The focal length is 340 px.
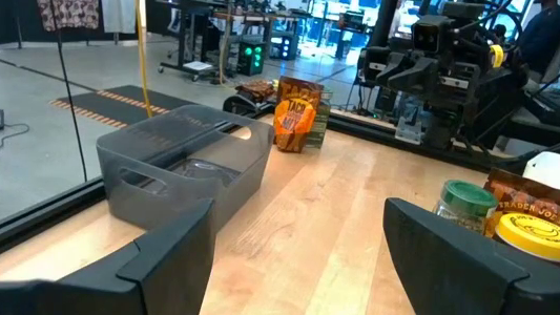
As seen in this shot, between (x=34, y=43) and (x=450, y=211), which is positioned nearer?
(x=450, y=211)

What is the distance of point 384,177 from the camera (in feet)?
1.88

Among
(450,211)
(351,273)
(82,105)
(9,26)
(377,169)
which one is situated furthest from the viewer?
(9,26)

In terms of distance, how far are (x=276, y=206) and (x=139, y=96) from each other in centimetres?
376.5

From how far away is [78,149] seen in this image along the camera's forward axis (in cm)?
241.2

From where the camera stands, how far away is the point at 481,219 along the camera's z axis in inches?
11.60

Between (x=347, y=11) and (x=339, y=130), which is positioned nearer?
(x=339, y=130)

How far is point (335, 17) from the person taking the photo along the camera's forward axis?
5.18 m

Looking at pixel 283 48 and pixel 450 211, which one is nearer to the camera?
pixel 450 211

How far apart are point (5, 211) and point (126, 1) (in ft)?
18.36

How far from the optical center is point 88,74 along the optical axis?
13.786 feet

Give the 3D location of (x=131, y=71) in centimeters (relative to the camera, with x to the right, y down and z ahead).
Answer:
(-206.5, -119.1, 464.4)

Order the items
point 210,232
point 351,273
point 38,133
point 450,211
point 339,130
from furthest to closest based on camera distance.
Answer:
1. point 38,133
2. point 339,130
3. point 351,273
4. point 450,211
5. point 210,232

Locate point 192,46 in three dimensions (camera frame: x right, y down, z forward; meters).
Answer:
(-1.334, -1.688, 5.134)

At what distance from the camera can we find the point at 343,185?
52.2cm

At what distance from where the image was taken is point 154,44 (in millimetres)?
6172

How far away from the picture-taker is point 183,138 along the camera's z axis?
48.1 centimetres

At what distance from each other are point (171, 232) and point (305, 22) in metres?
5.69

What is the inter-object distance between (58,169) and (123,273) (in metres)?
2.49

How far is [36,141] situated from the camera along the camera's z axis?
2425 mm

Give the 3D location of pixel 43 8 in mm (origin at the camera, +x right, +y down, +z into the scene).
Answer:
(-3684, -2315, 5108)

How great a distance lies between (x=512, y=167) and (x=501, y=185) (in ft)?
1.33

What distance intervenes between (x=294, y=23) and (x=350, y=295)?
553.4 centimetres
